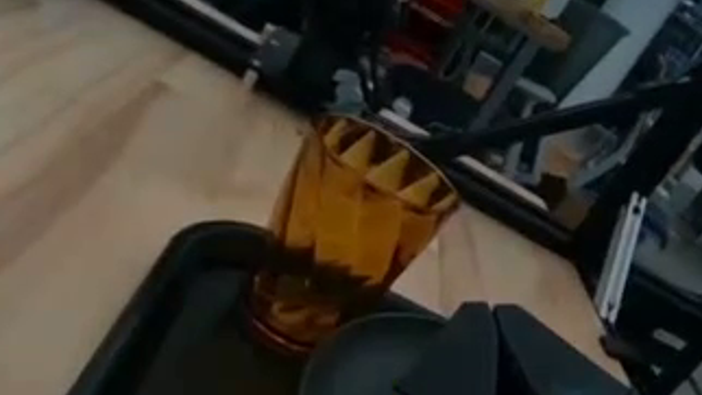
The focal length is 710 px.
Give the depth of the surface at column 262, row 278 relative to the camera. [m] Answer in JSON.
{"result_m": 0.395}

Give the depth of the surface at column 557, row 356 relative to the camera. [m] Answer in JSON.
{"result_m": 0.083}

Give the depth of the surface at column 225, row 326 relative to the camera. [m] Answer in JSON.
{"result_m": 0.386}

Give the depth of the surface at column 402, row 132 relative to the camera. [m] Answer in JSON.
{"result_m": 0.799}

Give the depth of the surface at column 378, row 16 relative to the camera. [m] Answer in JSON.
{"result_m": 0.700}

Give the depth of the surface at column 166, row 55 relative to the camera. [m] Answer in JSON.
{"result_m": 0.685}

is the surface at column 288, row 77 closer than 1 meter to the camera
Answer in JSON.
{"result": true}

